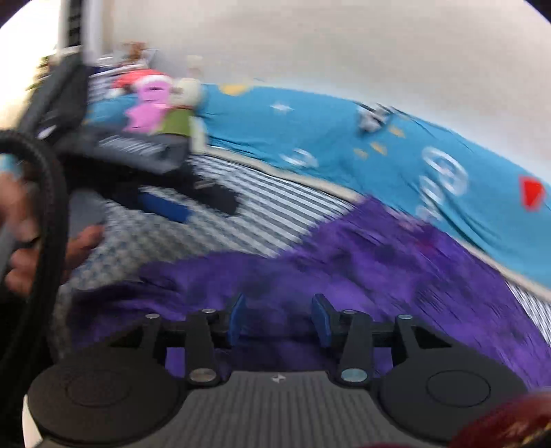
depth at the spot at (227, 208)	17.6 centimetres
the spot at (180, 242) z distance from camera	36.4 centimetres
closest between the spot at (467, 220) and the spot at (405, 277)	The spot at (405, 277)
the spot at (321, 212) camera distance	42.3 centimetres
depth order the spot at (245, 188) vs the spot at (237, 63) - farther	The spot at (237, 63)
3D distance between the spot at (245, 188) and the spot at (180, 242)	17.4 centimetres
3D distance between the spot at (467, 220) and the spot at (237, 63)	72.3 centimetres
